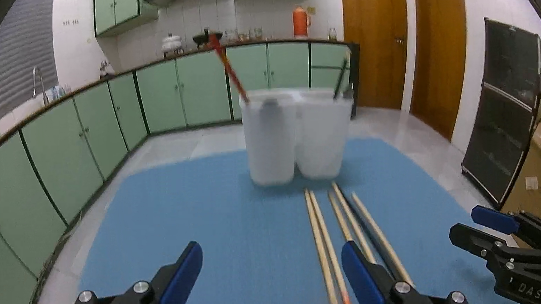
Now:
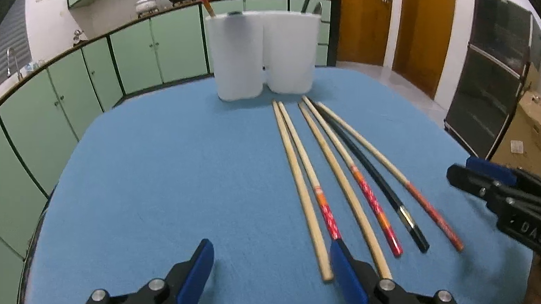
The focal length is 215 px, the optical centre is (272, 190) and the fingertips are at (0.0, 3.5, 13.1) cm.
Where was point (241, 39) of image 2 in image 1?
[275, 128]
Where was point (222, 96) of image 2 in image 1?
[254, 178]
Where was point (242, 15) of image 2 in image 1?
[278, 105]
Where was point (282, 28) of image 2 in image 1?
[314, 116]
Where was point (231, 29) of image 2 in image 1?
[266, 119]
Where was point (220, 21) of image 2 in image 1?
[255, 111]
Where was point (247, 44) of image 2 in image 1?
[280, 132]
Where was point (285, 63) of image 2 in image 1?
[316, 149]
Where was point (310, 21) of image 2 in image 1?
[341, 108]
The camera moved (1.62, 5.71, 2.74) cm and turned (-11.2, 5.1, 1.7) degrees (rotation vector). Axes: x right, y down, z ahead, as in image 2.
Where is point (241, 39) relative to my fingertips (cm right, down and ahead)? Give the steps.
In image 1: (275, 128)
Lens distortion: too large to triangulate
Estimated depth ≈ 21.1 cm
Right of the camera ≈ -3.7 cm
Down from the camera ≈ -18.2 cm
Offset = (right, down, depth) − fingertips = (-3.7, -18.2, 21.1) − (0.0, 3.5, 13.1) = (-3.7, -21.7, 8.0) cm
Would closing now pinch that exact spot? no
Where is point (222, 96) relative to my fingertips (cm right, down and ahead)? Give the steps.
In image 1: (254, 178)
Lens distortion: too large to triangulate
Estimated depth ≈ 27.5 cm
Right of the camera ≈ -7.1 cm
Down from the camera ≈ -13.3 cm
Offset = (right, down, depth) − fingertips = (-7.1, -13.3, 27.5) − (0.0, 3.5, 13.1) = (-7.1, -16.8, 14.4) cm
Would closing now pinch that exact spot? no
